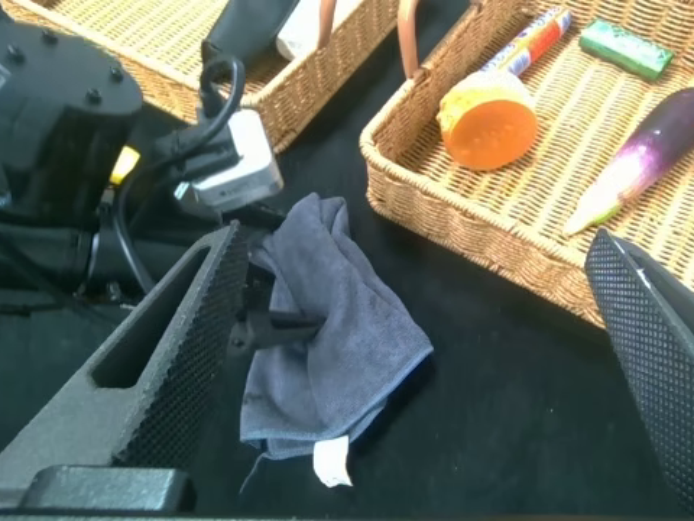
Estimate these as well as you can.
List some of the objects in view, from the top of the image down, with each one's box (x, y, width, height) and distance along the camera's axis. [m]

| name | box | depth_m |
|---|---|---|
| wicker basket | [0, 0, 398, 152] | 0.518 |
| white bottle | [276, 0, 85, 59] | 0.460 |
| green box | [580, 20, 94, 61] | 0.444 |

